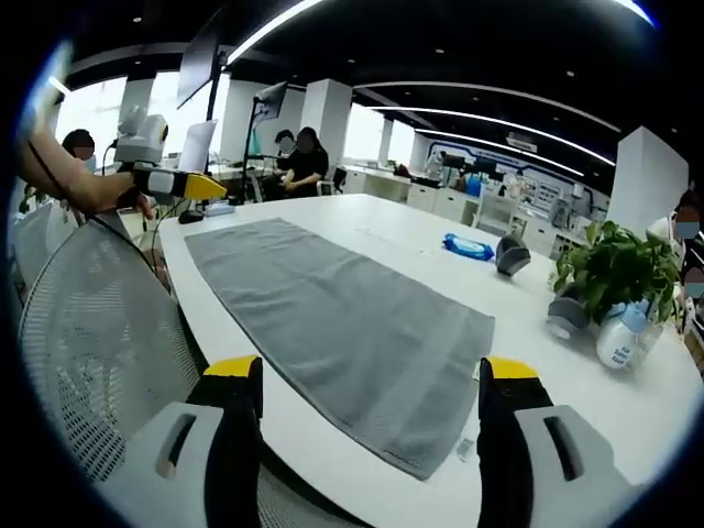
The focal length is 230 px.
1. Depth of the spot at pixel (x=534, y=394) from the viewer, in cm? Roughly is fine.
Approx. 6 centimetres
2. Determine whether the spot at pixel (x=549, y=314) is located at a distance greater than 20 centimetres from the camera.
Yes
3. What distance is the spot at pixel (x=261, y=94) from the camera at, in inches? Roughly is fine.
Approx. 65 inches
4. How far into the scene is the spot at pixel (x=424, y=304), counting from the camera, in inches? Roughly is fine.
Approx. 16 inches
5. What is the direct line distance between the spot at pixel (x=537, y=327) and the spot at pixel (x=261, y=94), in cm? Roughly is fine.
Approx. 251 centimetres
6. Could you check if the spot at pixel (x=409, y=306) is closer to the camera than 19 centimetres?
No
